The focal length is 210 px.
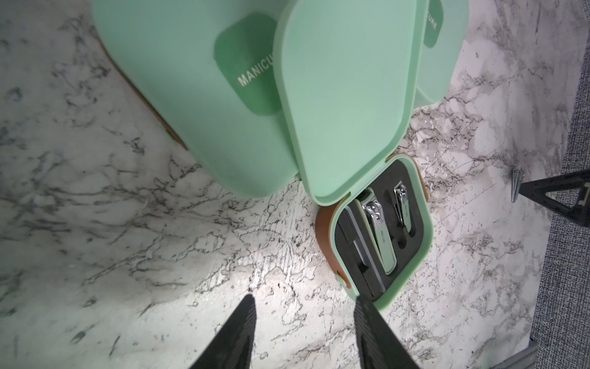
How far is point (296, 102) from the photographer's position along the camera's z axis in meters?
0.088

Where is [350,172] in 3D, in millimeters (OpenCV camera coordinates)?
(34, -10, 140)

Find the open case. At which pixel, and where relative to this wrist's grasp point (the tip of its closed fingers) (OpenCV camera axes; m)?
(425, 236), offset (0.123, -0.005, 0.108)

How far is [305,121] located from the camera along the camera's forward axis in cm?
9.7

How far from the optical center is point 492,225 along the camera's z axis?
1.023 ft

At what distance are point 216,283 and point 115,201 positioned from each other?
6.8cm

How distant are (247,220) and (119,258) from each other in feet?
0.216

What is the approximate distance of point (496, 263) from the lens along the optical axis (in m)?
0.334

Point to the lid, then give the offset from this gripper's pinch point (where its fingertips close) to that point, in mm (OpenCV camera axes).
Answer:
[345, 95], offset (24, -96, 14)

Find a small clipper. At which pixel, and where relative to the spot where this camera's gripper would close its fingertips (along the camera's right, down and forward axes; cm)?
[403, 207], offset (9.2, -3.4, 9.0)

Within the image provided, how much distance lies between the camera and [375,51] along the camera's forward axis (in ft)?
0.356

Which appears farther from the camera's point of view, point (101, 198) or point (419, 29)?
point (419, 29)

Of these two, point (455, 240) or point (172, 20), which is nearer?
point (172, 20)

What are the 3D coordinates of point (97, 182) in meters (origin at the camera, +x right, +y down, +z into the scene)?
(-0.095, -0.002, 0.097)

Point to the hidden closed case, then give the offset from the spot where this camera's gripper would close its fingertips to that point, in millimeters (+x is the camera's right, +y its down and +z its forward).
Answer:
[178,80], offset (-51, -93, -9)

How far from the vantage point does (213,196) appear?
12.1cm

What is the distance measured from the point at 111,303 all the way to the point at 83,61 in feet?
0.353

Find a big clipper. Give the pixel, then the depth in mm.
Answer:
[381, 236], 173 mm

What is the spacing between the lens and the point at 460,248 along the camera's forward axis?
27.0cm

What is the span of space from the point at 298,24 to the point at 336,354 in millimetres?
222

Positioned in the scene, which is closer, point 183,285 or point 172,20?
point 172,20

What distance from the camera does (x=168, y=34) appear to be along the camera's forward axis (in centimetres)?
8.3
